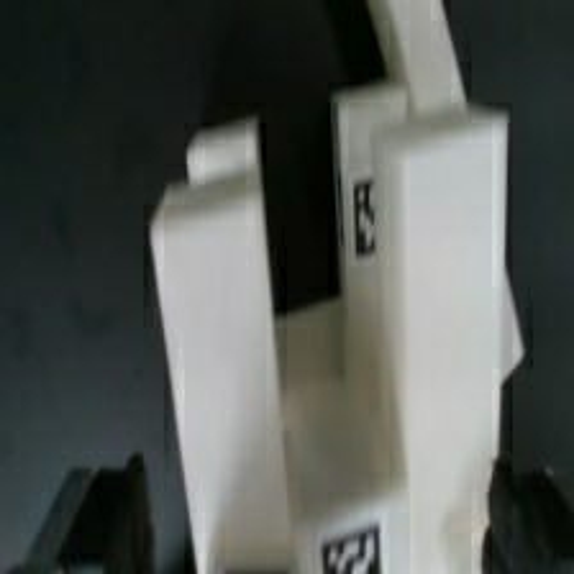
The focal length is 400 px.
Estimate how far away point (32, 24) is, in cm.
18.5
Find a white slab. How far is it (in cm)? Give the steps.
Location: (208, 242)
Edge pixels: (171, 370), (276, 361)
Span in the image = √((276 - 171)² + (370 - 361)²) = 105 px
Actual span ≈ 3.1 cm
Distance from the camera = focal length · actual span / span in the image = 400 · 3.1 / 105 = 11.8 cm
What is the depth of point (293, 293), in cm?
22.1
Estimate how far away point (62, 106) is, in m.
0.19
